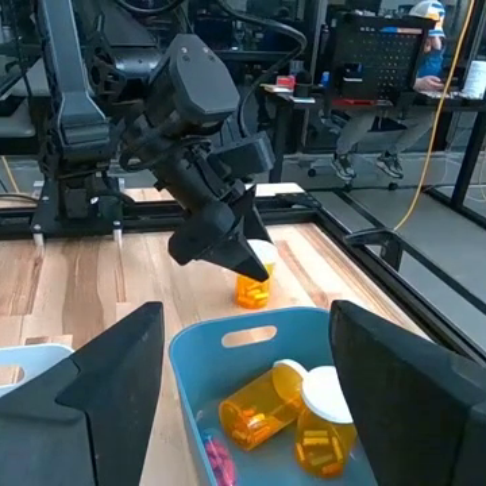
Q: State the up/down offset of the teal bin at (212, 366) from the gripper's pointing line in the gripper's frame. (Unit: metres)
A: Down: 0.156 meters.
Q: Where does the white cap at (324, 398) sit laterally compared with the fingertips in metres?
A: Right: 0.062 meters.
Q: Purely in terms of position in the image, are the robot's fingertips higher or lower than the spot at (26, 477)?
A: Higher.
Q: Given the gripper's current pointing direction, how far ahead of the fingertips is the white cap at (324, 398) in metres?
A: 0.140 meters.
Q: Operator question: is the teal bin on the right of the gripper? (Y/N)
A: N.
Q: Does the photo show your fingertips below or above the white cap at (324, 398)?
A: Above.
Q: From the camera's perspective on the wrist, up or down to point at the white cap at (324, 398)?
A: Down.
